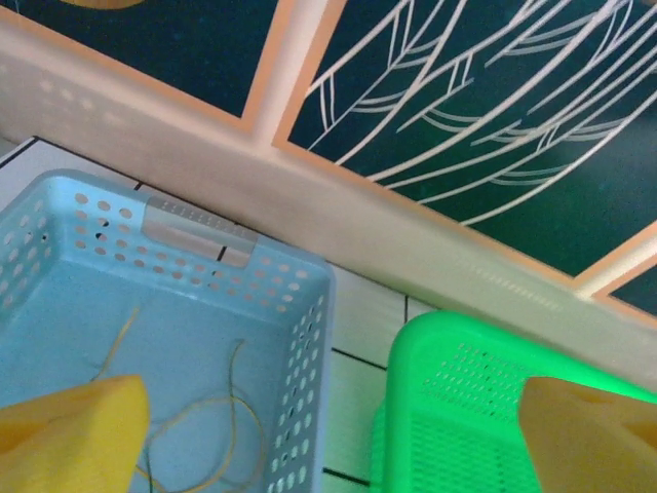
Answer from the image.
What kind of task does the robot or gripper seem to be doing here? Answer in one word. Sorting
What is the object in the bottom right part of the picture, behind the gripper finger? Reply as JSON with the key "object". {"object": "green plastic basket"}
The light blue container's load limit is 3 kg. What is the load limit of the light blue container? The light blue container's load limit is 3 kg.
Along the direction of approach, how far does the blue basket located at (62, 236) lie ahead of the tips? I'd say 19.4 centimetres.
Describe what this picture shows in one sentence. Yellow gripper fingers are at the bottom edge of a view of a light blue plastic basket with thin strands in it and a bright green plastic basket, in front of dark panels with white branching lines.
